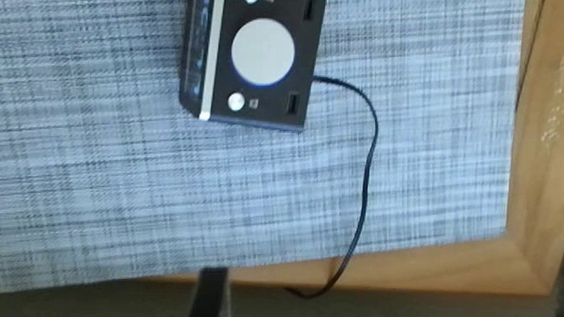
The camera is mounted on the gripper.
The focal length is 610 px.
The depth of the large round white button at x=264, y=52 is thirty-nine centimetres.
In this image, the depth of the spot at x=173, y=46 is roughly forty-five centimetres.
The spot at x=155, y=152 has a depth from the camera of forty-seven centimetres.
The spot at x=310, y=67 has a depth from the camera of forty centimetres.
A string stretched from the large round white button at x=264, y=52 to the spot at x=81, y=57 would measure fourteen centimetres.
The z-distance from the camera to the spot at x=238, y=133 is forty-seven centimetres.
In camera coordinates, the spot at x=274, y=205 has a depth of forty-nine centimetres.
